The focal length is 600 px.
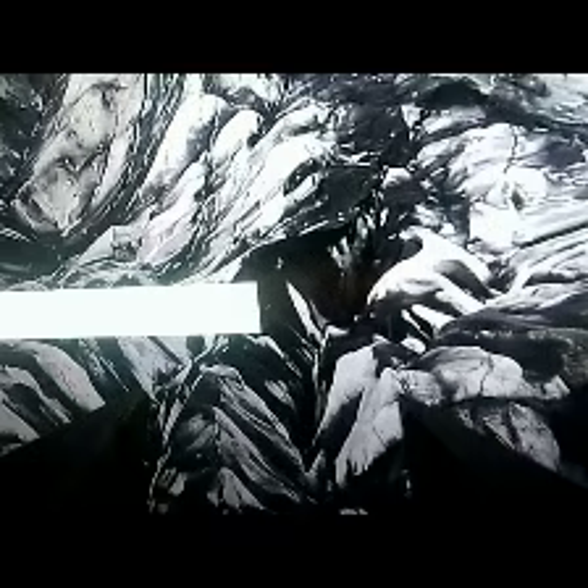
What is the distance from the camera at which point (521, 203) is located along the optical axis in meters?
0.266

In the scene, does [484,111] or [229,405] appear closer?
[484,111]

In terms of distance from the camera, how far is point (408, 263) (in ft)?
0.924

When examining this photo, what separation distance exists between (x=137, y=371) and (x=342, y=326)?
0.370ft

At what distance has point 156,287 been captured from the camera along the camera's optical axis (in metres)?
0.311

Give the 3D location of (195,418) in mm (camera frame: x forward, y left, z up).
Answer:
(324, 33, -50)

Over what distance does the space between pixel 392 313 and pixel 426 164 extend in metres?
0.070

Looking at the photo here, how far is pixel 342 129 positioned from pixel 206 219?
7.7 cm

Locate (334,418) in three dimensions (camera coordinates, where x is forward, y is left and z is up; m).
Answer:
(0.308, -0.040, -0.047)

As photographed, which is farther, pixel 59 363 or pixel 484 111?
pixel 59 363

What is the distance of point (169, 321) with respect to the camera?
314 mm

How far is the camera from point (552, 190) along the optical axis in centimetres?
26.2

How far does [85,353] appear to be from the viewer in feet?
1.078

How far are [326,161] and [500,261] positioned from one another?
9.1 centimetres

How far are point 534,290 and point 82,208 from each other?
0.222 meters

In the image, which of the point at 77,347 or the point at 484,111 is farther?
the point at 77,347

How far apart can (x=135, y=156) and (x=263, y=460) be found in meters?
0.170

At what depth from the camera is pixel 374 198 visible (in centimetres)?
27.8

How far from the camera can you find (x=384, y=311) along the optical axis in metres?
0.289

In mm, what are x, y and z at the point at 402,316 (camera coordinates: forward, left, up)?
(288, -70, 5)

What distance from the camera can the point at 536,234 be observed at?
268 mm
